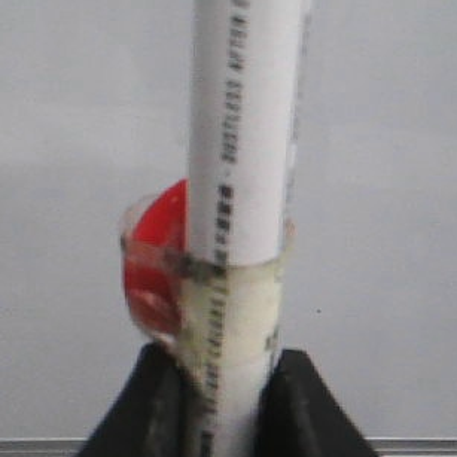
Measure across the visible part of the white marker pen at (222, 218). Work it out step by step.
Actual size ≈ 1.3 cm
Edge pixels: (187, 217), (285, 222)
Size in the image = √((285 − 187)² + (222 − 217)²) = 98 px
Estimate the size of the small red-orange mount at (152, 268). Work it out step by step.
Actual size ≈ 2.1 cm
Edge pixels: (149, 333), (157, 197)
Size in the image = √((157 − 149)² + (333 − 197)²) = 136 px
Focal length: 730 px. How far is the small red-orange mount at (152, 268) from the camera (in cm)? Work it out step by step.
Depth = focal length × actual size ÷ size in the image = 730 × 2.1 ÷ 136 = 11.3 cm
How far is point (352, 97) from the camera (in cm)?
17.6
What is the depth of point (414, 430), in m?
0.243
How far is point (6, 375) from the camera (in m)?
0.214
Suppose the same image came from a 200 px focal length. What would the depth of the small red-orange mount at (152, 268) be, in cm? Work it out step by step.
Depth = focal length × actual size ÷ size in the image = 200 × 2.1 ÷ 136 = 3.1 cm
